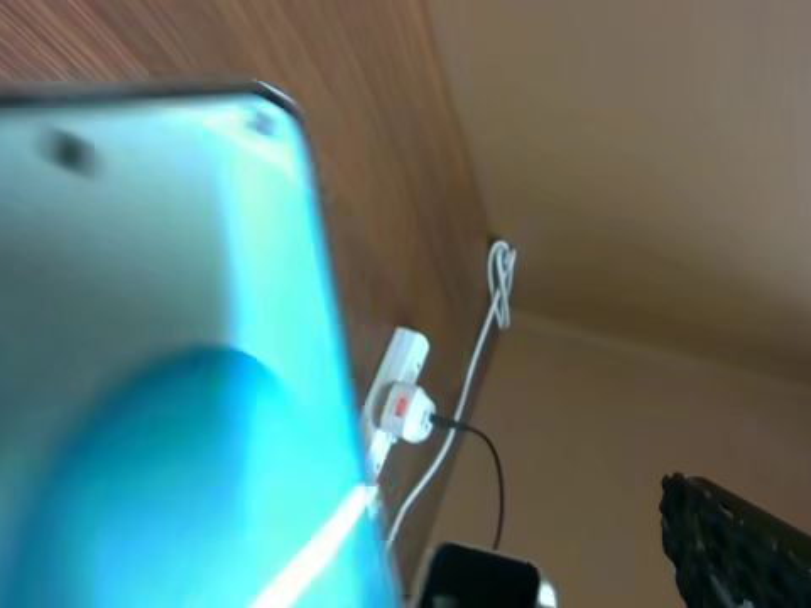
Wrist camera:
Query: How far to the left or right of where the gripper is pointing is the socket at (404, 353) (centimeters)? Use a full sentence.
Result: Compared with the fingertips, the socket at (404, 353) sits off to the side by 1.5cm to the left.
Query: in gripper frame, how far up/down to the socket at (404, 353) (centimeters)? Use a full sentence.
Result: In the tool frame, the vertical correction needed to align with the socket at (404, 353) is 20.5cm down.
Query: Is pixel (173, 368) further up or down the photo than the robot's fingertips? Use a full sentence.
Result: Pixel (173, 368) is further up in the photo.
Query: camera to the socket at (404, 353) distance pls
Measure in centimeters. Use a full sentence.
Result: The socket at (404, 353) has a depth from the camera of 53.5cm.
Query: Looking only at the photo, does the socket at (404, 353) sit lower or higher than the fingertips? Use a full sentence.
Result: The socket at (404, 353) is higher in the photo.
